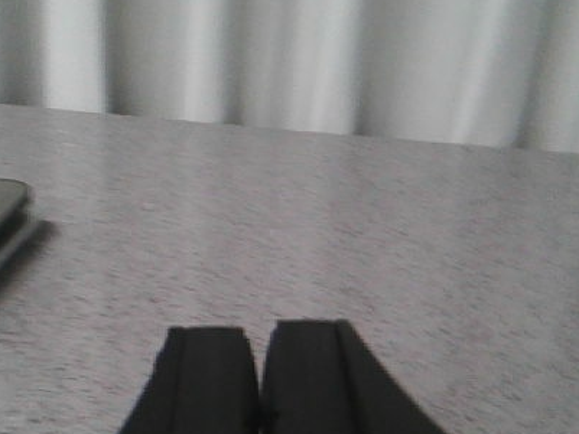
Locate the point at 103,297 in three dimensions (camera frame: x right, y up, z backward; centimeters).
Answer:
(-11.2, -4.9, -42.3)

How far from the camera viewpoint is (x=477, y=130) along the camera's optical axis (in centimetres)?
71.7

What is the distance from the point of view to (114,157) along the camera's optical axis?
2.015 ft

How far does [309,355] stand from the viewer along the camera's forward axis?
0.102 metres

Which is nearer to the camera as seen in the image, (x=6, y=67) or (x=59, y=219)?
(x=59, y=219)

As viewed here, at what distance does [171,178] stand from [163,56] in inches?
7.46

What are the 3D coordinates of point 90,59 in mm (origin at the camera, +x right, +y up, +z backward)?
(-201, 159, -702)

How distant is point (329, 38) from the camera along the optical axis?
2.254ft

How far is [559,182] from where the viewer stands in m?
0.650

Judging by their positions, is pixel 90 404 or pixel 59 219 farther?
pixel 59 219

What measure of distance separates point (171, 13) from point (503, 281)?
0.416 metres

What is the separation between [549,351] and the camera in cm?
42.3

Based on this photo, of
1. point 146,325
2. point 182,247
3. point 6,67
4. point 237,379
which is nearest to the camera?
point 237,379

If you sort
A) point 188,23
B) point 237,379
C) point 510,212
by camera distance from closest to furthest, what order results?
point 237,379 < point 510,212 < point 188,23

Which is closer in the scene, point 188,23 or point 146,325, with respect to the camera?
point 146,325

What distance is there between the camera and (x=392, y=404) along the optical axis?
86 millimetres

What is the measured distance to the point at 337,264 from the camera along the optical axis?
48.5 cm

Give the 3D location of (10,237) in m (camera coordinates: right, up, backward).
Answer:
(-0.173, -0.013, -0.435)

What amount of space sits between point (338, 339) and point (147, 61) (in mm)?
660

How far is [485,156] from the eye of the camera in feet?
2.281

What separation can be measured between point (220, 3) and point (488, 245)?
1.117 ft

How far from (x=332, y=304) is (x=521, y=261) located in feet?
0.507

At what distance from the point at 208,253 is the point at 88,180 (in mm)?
147
